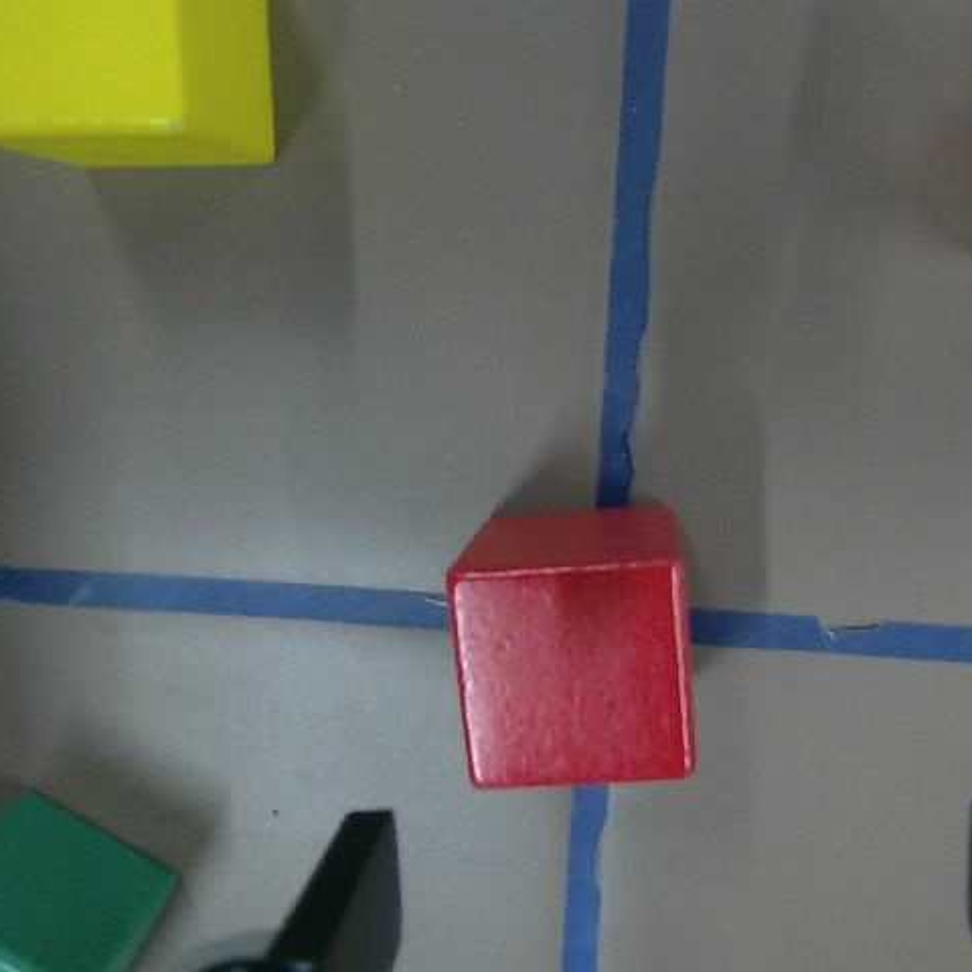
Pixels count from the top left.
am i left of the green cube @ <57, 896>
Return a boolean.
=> false
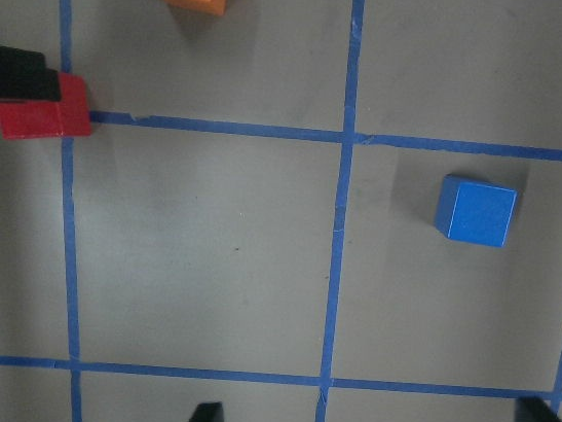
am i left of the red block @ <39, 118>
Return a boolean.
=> false
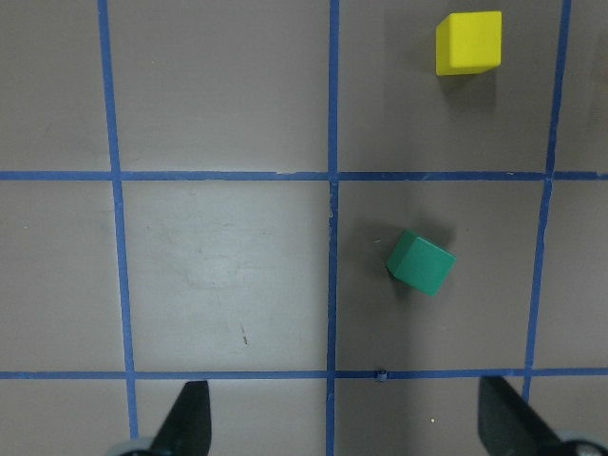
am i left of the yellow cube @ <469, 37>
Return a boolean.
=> true
